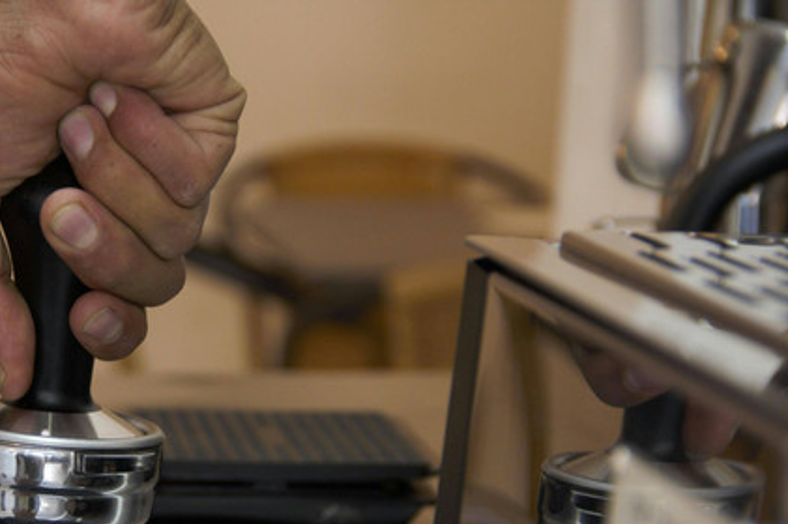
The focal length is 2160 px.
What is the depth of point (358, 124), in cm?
337.4
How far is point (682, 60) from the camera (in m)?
1.157
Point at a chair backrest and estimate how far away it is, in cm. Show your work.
Position in the image: (360, 195)
Opposite edges: (214, 206), (539, 184)
Size in pixels = √((539 − 214)² + (206 − 184)²) = 326 px
Actual size ≈ 47.1 cm
Distance = focal length × actual size / size in pixels = 2160 × 47.1 / 326 = 312.1 cm
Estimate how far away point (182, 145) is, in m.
0.848
